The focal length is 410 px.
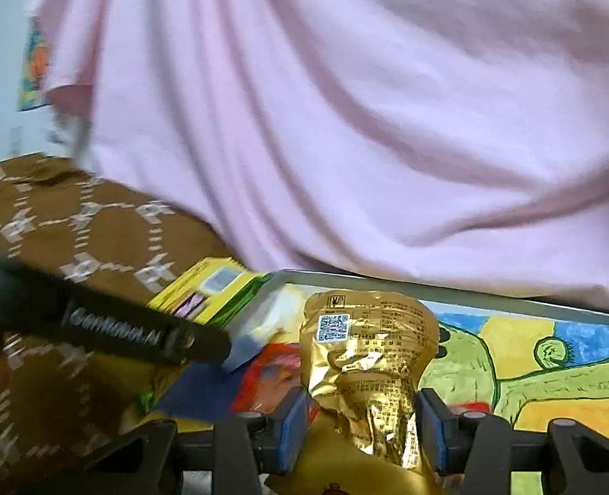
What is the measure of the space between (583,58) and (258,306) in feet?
1.332

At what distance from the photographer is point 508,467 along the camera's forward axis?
6.1 cm

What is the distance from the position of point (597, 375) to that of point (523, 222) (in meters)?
0.156

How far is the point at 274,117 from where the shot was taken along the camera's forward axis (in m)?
0.399

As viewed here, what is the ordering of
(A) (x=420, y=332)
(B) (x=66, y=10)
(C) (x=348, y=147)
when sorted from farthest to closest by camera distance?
(B) (x=66, y=10), (C) (x=348, y=147), (A) (x=420, y=332)

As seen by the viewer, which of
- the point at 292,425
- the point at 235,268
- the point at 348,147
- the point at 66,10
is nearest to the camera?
the point at 292,425

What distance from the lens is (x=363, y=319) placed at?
0.499 ft

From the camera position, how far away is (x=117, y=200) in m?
0.366

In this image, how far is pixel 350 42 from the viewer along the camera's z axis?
37.2 cm

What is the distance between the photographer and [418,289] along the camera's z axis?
0.366 meters

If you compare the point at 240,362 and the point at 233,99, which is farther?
the point at 233,99

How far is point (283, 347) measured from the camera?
33.4cm

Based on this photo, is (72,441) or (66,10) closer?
(72,441)

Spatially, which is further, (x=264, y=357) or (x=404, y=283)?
(x=404, y=283)

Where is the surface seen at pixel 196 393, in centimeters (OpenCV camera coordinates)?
(-7.7, 9.7, 26.3)

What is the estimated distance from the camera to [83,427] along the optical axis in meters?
0.244

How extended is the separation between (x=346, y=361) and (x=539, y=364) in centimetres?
24.1

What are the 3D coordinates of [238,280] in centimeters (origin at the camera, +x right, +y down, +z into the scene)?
(-3.6, 1.8, 22.4)

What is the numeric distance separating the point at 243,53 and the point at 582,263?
39.8cm

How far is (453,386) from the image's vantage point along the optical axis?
282mm

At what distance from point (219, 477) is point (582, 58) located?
0.449 m

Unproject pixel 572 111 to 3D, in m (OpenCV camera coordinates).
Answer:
(0.247, -0.140, 0.315)

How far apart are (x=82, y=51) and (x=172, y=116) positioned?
0.228 meters
